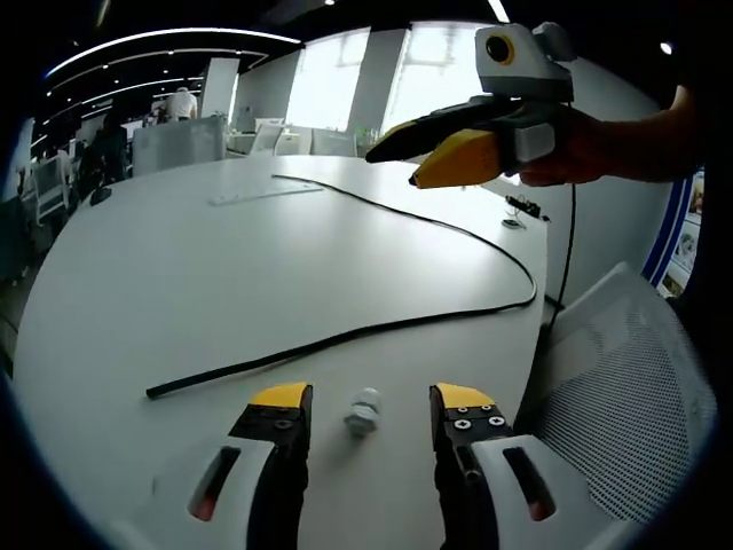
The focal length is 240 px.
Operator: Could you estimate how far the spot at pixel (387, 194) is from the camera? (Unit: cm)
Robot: around 71.4 centimetres
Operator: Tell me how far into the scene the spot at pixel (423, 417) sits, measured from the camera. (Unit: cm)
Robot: around 16.8 centimetres
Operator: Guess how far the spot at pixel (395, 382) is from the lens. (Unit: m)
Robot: around 0.194 metres
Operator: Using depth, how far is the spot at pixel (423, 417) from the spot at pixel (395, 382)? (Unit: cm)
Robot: around 4.0 centimetres
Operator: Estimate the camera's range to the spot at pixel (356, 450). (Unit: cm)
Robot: around 13.7 centimetres
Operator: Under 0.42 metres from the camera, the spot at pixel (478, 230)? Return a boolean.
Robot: false
